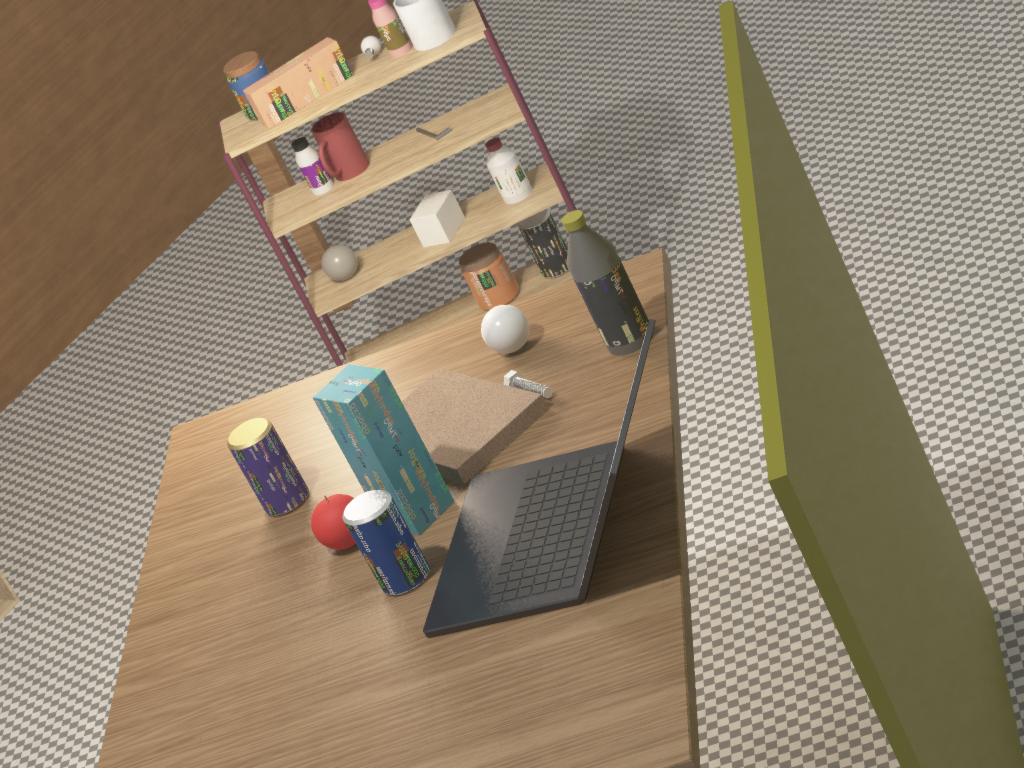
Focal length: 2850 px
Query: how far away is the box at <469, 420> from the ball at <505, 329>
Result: They're about 0.17 meters apart.
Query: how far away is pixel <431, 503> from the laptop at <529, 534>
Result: They're about 0.19 meters apart.
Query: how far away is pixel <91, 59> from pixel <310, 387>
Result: They're about 2.63 meters apart.
